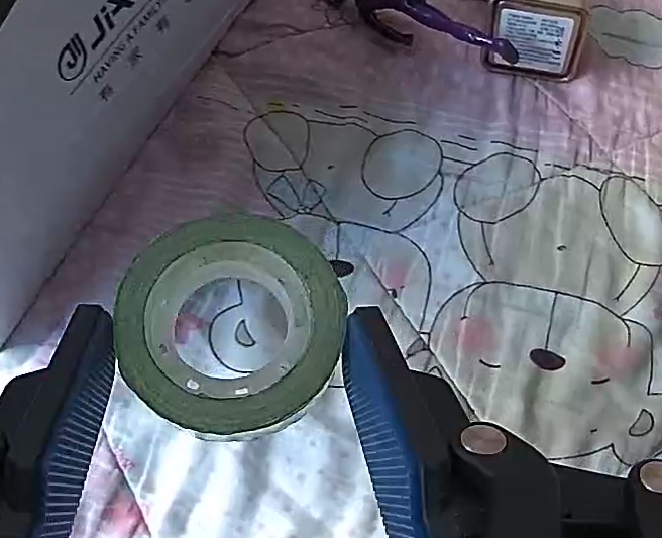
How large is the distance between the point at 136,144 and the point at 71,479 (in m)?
0.207

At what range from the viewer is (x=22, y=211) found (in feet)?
0.692

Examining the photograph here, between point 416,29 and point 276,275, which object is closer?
point 276,275

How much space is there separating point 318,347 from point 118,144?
172mm

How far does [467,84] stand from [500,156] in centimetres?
4.2

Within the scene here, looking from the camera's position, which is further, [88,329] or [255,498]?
[255,498]

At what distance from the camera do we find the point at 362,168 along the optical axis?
260mm

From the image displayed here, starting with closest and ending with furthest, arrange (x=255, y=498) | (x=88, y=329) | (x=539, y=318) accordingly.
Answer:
(x=88, y=329) → (x=255, y=498) → (x=539, y=318)

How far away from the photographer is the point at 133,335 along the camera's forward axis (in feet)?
0.391

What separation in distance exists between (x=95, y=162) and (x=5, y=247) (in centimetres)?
5.5

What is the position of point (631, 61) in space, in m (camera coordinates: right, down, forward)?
(0.156, -0.096, 0.275)

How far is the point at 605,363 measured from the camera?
214 millimetres

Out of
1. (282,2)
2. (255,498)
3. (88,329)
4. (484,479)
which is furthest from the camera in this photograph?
(282,2)

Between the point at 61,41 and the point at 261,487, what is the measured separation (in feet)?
0.562

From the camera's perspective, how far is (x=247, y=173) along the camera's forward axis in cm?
26.2

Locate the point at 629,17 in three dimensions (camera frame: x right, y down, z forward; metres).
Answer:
(0.166, -0.125, 0.288)

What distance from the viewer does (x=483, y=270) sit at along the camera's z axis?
23.5cm

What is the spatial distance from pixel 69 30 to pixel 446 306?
170 millimetres

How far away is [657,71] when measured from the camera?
0.271 m

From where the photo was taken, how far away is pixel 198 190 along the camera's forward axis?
25.8 cm

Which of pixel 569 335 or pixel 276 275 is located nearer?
pixel 276 275

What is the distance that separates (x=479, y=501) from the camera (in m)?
0.079

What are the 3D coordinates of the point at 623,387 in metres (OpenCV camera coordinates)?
(0.108, 0.047, 0.210)
